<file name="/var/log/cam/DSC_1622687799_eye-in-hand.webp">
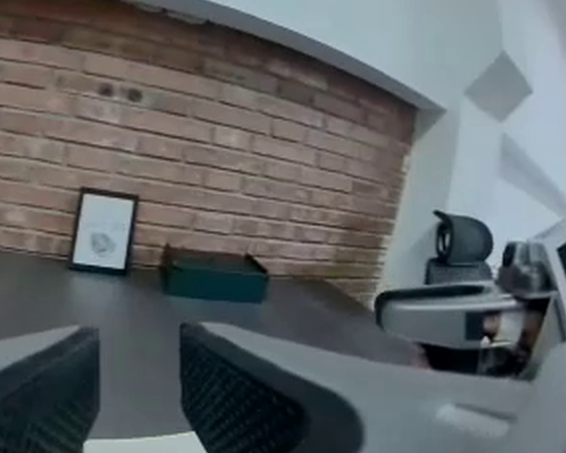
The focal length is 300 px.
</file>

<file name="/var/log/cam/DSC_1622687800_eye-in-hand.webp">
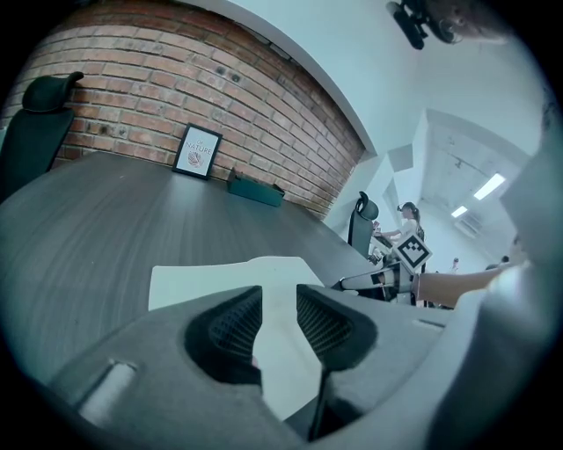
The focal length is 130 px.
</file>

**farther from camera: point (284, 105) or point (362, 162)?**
point (362, 162)

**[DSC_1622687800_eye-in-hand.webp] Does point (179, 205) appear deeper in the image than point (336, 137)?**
no

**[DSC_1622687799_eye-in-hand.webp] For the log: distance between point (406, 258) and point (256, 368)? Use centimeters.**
125.6

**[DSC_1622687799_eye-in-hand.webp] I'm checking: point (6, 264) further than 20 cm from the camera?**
yes

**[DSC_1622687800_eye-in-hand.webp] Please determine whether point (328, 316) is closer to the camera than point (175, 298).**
yes

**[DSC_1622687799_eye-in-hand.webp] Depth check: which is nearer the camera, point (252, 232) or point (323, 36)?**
point (323, 36)

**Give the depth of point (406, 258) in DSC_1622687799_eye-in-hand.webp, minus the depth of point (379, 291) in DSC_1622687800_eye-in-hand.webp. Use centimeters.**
103.8

